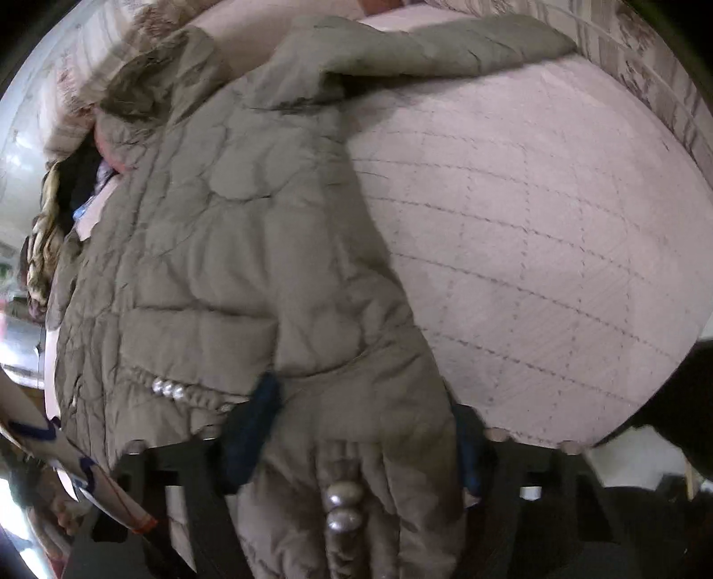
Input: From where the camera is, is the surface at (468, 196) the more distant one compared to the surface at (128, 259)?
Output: No
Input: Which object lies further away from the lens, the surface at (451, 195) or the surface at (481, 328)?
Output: The surface at (451, 195)
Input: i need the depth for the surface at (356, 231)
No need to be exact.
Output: 0.14m
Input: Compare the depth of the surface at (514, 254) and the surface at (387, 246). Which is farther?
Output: The surface at (387, 246)
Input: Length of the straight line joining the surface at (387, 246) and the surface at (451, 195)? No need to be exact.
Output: 0.05m
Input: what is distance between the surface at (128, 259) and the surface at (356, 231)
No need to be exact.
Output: 0.25m
